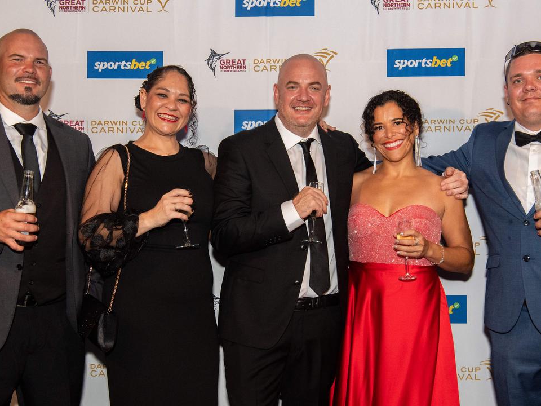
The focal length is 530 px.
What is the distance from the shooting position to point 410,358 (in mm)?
2692

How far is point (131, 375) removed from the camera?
2618 mm

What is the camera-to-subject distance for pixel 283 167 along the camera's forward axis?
9.01ft

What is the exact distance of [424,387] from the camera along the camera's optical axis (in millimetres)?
2685

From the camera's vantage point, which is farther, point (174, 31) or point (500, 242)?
point (174, 31)

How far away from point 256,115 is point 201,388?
197cm

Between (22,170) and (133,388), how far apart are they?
119 cm

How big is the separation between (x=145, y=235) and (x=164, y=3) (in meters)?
2.04

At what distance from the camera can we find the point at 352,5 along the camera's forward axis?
3.81 meters

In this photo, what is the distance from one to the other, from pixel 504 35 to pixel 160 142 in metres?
2.57

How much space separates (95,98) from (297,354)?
242 centimetres

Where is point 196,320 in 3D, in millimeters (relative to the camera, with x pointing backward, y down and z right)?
(-2710, 597, -378)

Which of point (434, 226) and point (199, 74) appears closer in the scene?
point (434, 226)

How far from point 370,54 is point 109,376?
108 inches

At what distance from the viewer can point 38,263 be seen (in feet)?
8.33

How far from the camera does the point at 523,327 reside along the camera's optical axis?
8.76 feet

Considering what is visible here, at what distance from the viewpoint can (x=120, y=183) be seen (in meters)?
2.72

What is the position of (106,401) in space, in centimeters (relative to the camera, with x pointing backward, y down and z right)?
(-389, 146, -120)

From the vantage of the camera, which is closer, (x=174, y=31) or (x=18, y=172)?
(x=18, y=172)

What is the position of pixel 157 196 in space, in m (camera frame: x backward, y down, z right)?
(-2.71, -0.03, -0.58)

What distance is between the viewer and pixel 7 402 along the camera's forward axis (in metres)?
2.51
